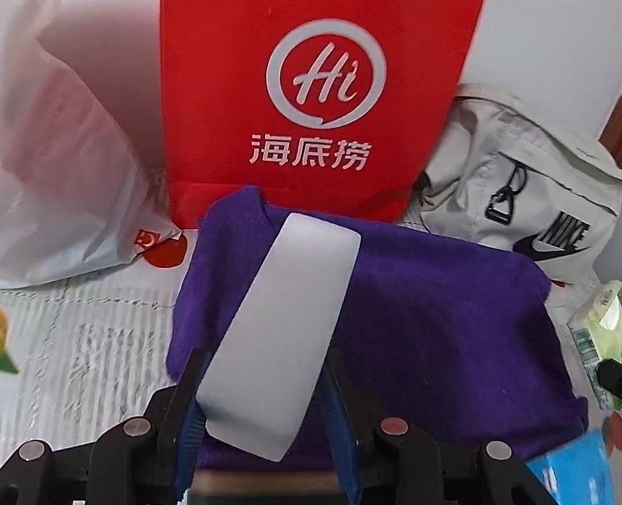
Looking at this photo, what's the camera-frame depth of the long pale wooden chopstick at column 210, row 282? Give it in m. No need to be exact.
Not in view.
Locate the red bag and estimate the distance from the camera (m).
column 317, row 63, 0.22m
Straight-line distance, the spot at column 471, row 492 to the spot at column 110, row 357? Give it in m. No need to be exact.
0.24
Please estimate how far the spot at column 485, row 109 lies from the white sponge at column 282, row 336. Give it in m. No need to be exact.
0.30
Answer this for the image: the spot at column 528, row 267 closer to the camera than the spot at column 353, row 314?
No.
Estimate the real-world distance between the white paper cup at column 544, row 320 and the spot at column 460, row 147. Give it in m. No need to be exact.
Not in this picture.
